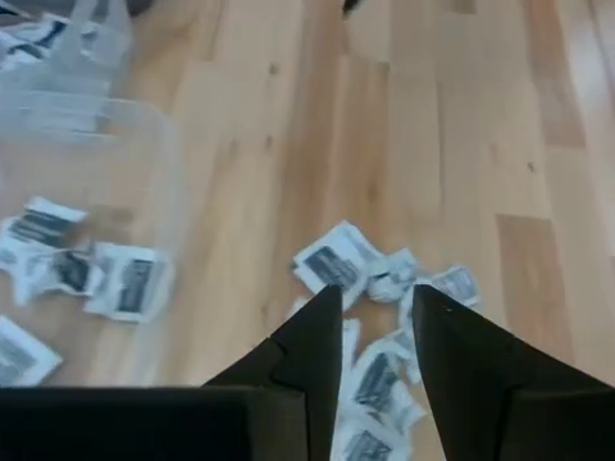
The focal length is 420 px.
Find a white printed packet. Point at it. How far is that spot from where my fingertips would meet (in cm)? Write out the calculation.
Where the fingertips would meet: pixel (380, 307), depth: about 11.0 cm
White printed packet: pixel (130, 299), depth: about 25.8 cm
Forward = object depth - fingertip depth = 25.8 - 11.0 = 14.8 cm
Right of the fingertips: about -14.2 cm
Down from the fingertips: about 2.1 cm
Straight-line distance = sqrt(forward^2 + right^2 + down^2) = sqrt(14.8^2 + (-14.2)^2 + 2.1^2) = 20.6 cm
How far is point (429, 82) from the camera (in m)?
0.373
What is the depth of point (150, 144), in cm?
31.6
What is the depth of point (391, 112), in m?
0.354
